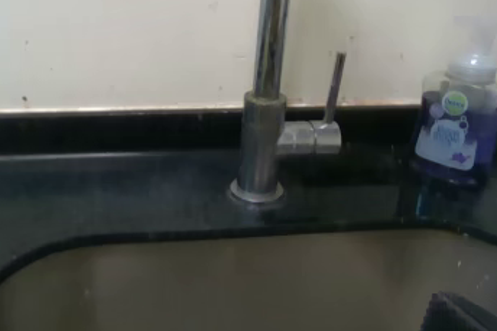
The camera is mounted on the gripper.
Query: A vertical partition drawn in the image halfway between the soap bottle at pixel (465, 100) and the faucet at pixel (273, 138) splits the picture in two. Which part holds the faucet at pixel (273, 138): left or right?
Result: left
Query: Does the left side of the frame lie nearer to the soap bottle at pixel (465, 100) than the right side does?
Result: no
